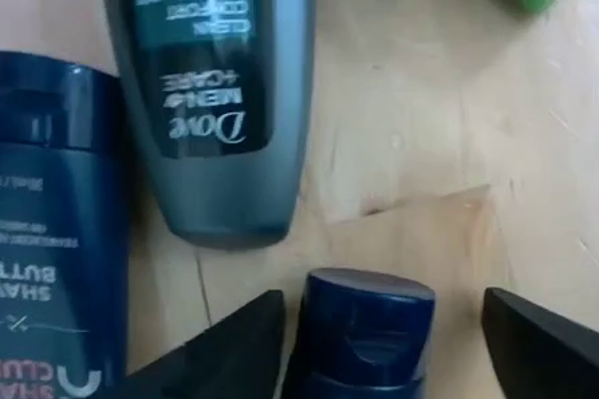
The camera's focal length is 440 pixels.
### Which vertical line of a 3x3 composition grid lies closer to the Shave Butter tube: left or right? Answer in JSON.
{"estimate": "left"}

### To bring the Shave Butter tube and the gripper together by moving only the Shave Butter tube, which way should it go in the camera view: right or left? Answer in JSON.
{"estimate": "right"}

